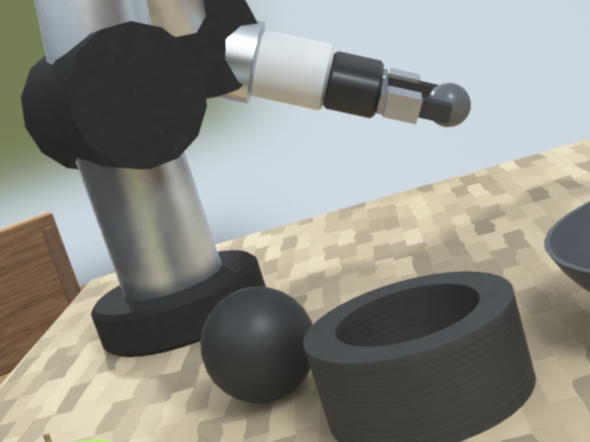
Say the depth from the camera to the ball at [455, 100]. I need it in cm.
Roughly 86.3 cm
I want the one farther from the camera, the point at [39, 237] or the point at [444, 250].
The point at [39, 237]
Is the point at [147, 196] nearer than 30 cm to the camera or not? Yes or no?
No
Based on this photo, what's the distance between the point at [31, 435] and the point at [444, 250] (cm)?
Roughly 33.1 cm
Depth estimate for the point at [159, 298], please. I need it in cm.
Roughly 69.7 cm
